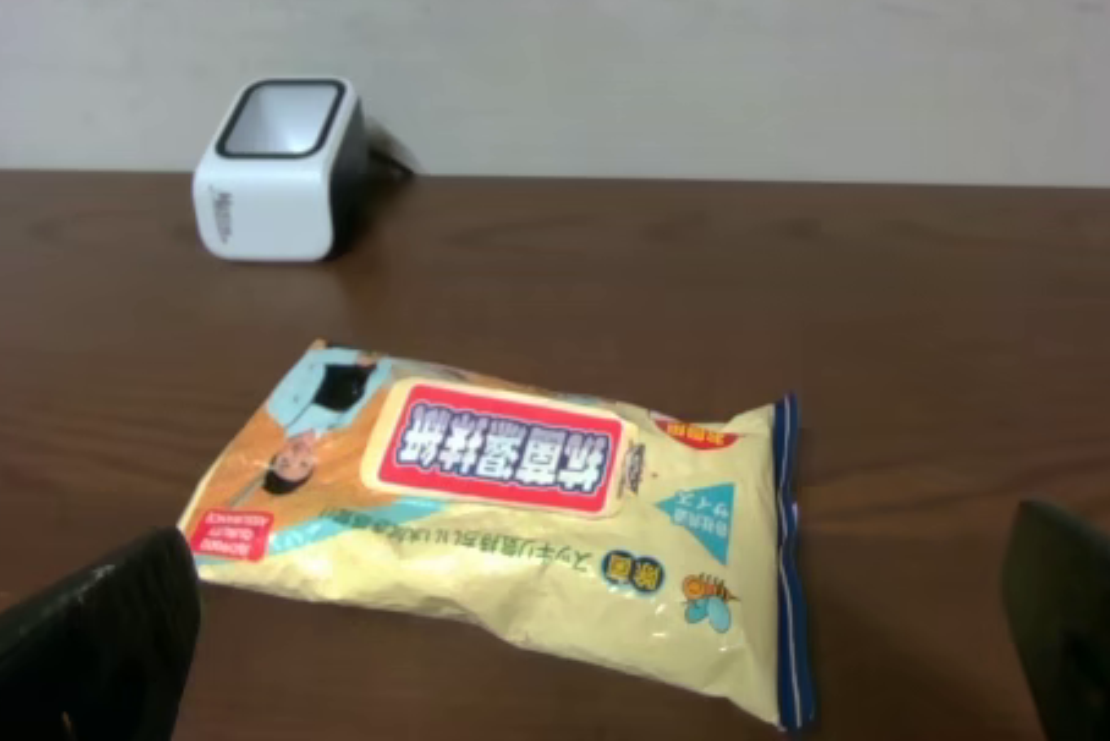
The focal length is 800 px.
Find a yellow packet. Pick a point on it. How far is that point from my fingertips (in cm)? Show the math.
Where the fingertips would meet: at (578, 589), depth ≈ 9.5 cm
Yellow packet: at (426, 487), depth ≈ 27.1 cm
Forward = object depth - fingertip depth = 27.1 - 9.5 = 17.6 cm
Right of the fingertips ≈ -5.2 cm
Down from the fingertips ≈ 3.0 cm
Distance = √(forward² + right² + down²) = √(17.6² + (-5.2)² + 3.0²) = 18.6 cm
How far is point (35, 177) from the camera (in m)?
0.630
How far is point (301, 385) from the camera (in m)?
0.306
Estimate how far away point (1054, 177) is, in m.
0.569
